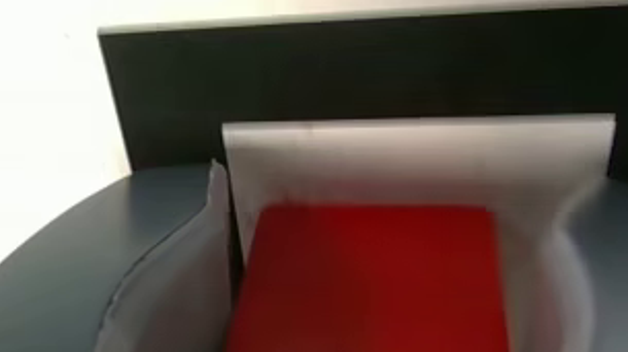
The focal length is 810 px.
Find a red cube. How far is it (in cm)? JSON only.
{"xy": [367, 342], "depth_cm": 11.4}
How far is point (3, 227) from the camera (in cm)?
16.1
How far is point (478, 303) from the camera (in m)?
0.117
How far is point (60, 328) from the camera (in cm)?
8.7
